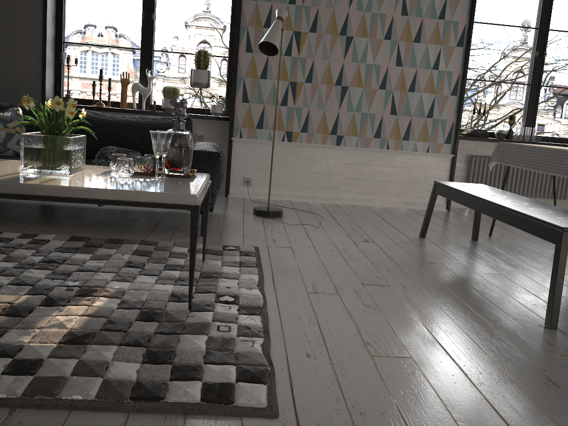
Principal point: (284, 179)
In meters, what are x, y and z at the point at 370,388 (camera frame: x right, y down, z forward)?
(0.28, 0.68, 1.60)

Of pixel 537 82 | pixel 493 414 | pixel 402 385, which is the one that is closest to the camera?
pixel 493 414

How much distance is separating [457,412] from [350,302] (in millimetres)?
872

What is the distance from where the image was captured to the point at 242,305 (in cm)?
214

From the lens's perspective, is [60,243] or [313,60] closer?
[60,243]

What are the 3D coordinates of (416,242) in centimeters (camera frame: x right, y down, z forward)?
(99, 47, 364)

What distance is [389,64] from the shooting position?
492 centimetres

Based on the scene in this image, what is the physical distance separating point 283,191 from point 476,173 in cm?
213

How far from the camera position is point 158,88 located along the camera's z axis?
34713 millimetres

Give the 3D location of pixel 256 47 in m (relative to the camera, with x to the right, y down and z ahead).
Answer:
(-0.27, -1.29, 4.79)

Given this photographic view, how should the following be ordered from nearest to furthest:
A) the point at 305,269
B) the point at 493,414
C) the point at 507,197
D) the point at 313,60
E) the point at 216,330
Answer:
the point at 493,414 < the point at 216,330 < the point at 305,269 < the point at 507,197 < the point at 313,60

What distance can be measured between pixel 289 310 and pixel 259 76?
122 inches

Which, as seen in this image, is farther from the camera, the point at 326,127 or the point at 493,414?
the point at 326,127

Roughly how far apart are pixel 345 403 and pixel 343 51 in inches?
154

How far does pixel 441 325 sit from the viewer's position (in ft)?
7.04

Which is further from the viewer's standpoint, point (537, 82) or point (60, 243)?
point (537, 82)

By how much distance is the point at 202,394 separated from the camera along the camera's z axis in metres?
1.44

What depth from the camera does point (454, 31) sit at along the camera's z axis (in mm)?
4923

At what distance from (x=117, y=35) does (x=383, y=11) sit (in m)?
32.8

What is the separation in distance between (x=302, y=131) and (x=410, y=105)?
1.13 metres

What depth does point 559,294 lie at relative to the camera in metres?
2.21

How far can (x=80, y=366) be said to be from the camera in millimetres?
1534

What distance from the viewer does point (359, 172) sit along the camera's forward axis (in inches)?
198
